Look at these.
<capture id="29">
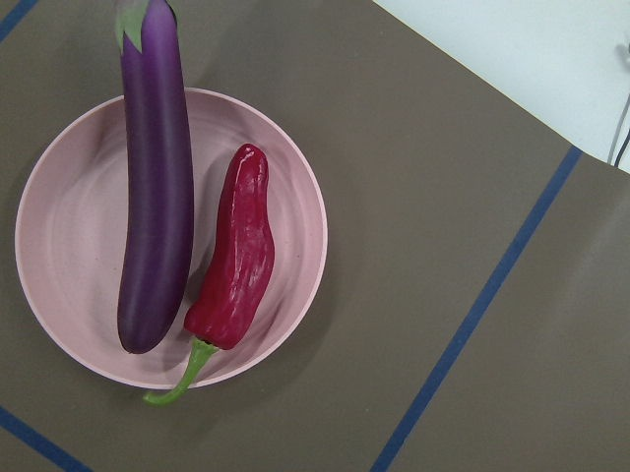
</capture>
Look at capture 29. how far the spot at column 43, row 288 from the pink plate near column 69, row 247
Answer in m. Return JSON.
{"value_m": 0.032}
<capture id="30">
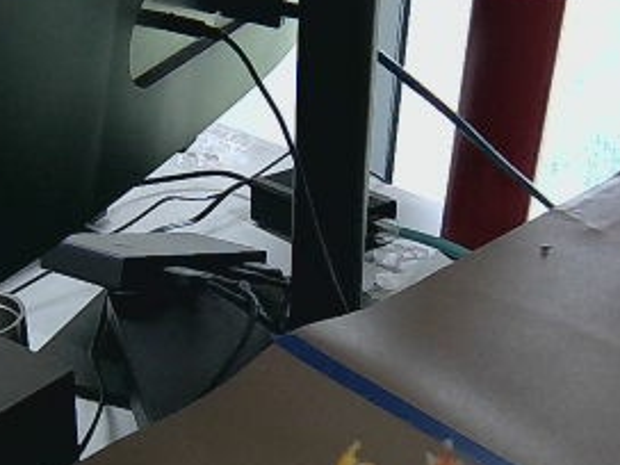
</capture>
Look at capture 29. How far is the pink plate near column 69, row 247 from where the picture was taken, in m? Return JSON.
{"value_m": 0.311}
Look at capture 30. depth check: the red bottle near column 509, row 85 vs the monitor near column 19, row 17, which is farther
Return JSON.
{"value": "red bottle"}
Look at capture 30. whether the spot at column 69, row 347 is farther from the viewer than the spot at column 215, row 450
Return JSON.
{"value": true}
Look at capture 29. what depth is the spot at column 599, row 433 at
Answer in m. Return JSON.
{"value_m": 0.332}
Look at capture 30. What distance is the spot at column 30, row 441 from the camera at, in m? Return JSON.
{"value_m": 0.463}
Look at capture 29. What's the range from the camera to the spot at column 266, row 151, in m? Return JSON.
{"value_m": 0.328}
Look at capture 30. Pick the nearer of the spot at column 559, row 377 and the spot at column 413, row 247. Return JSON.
{"value": "spot at column 559, row 377"}
